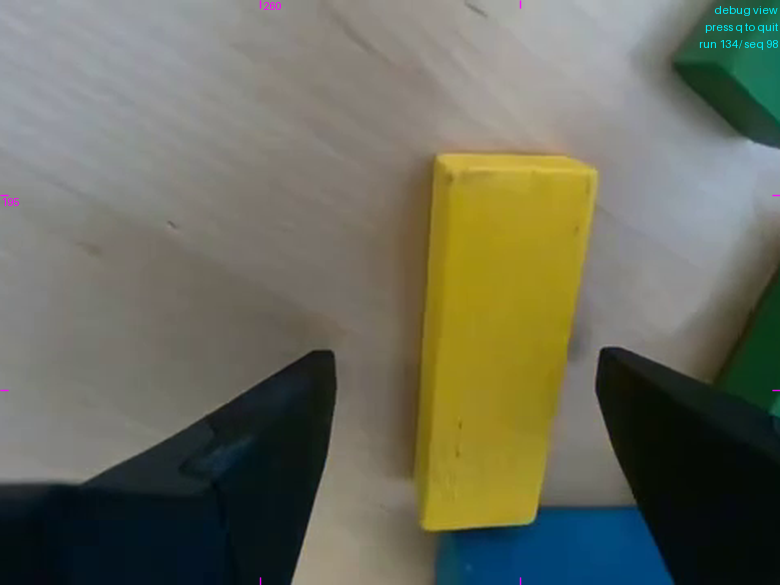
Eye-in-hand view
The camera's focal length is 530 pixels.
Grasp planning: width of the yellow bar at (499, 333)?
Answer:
about 2.7 cm
